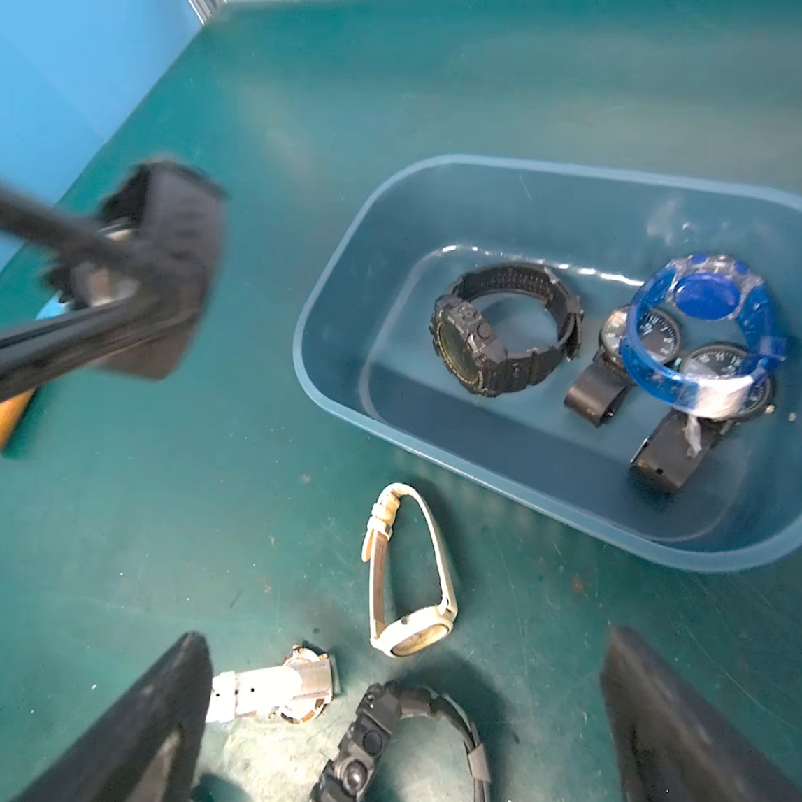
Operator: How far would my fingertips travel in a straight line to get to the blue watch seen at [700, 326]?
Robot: The fingertips are 256 mm from the blue watch seen at [700, 326].
